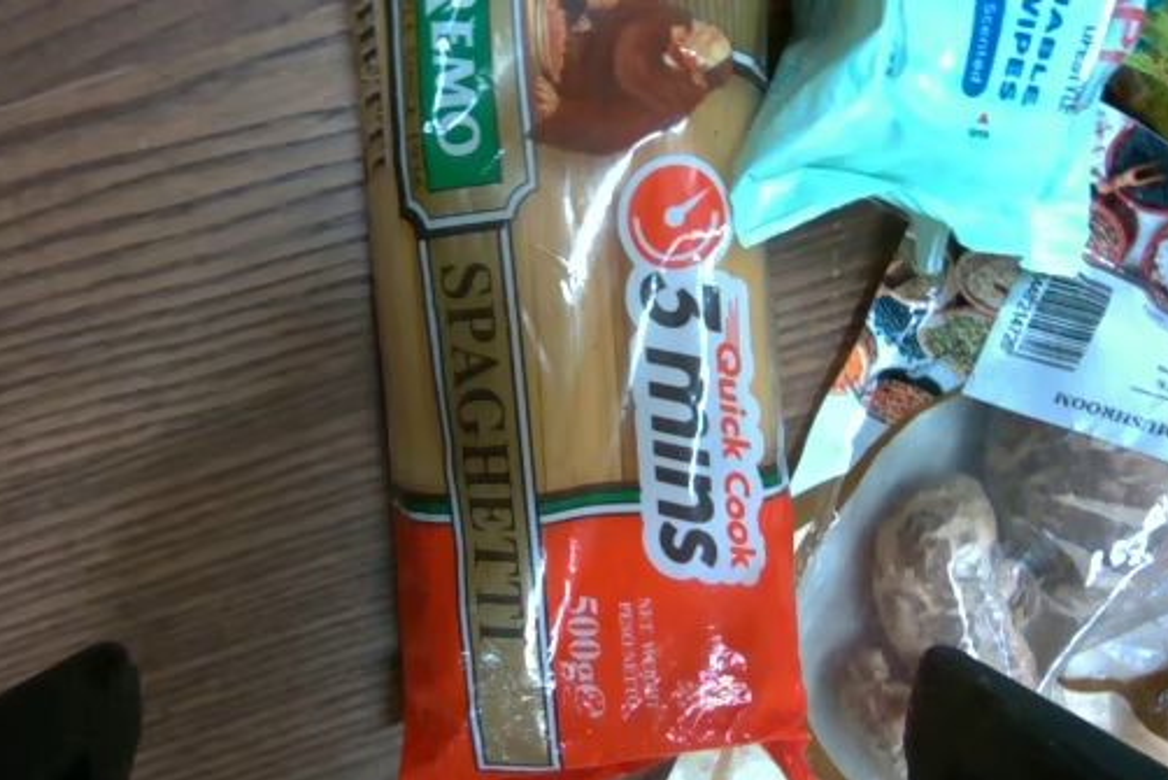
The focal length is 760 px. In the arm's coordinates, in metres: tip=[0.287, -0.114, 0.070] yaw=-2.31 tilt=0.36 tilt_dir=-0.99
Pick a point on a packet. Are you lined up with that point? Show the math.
Packet: pixel (589, 480)
Where the gripper would land: (483, 579)
Offset right in the picture ~ 0.019 m
Offset up in the picture ~ 0.020 m
Picture right, in the arm's axes = (cos(yaw), sin(yaw)) = (cos(-2.31), sin(-2.31)) = (-0.674, -0.739)
Picture up, in the arm's axes = (-sin(yaw), cos(yaw)) = (0.739, -0.674)
Move = offset right * picture right + offset up * picture up = 0.019 * (-0.674, -0.739) + 0.020 * (0.739, -0.674) = (0.002, -0.028) m
Target = tip + move = (0.287, -0.114) + (0.002, -0.028) = (0.289, -0.142) m
Distance to move = sqrt(0.002**2 + (-0.028)**2) = 0.028 m
Lined up (within 0.02 m)? 0.028 >= 0.02, so no
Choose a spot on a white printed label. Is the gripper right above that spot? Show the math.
White printed label: pixel (1092, 364)
Where the gripper would land: (483, 579)
Offset right in the picture ~ 0.123 m
Offset up in the picture ~ 0.040 m
Picture right, in the arm's axes = (cos(yaw), sin(yaw)) = (cos(-2.31), sin(-2.31)) = (-0.674, -0.739)
Picture up, in the arm's axes = (-sin(yaw), cos(yaw)) = (0.739, -0.674)
Move = offset right * picture right + offset up * picture up = 0.123 * (-0.674, -0.739) + 0.040 * (0.739, -0.674) = (-0.053, -0.118) m
Target = tip + move = (0.287, -0.114) + (-0.053, -0.118) = (0.234, -0.232) m
Distance to move = sqrt((-0.053)**2 + (-0.118)**2) = 0.129 m
Lined up (within 0.02 m)? 0.129 >= 0.02, so no
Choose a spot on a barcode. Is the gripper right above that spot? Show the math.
Barcode: pixel (1071, 310)
Where the gripper would land: (483, 579)
Offset right in the picture ~ 0.121 m
Offset up in the picture ~ 0.051 m
Picture right, in the arm's axes = (cos(yaw), sin(yaw)) = (cos(-2.31), sin(-2.31)) = (-0.674, -0.739)
Picture up, in the arm's axes = (-sin(yaw), cos(yaw)) = (0.739, -0.674)
Move = offset right * picture right + offset up * picture up = 0.121 * (-0.674, -0.739) + 0.051 * (0.739, -0.674) = (-0.044, -0.124) m
Target = tip + move = (0.287, -0.114) + (-0.044, -0.124) = (0.243, -0.238) m
Distance to move = sqrt((-0.044)**2 + (-0.124)**2) = 0.132 m
Lined up (within 0.02 m)? 0.132 >= 0.02, so no
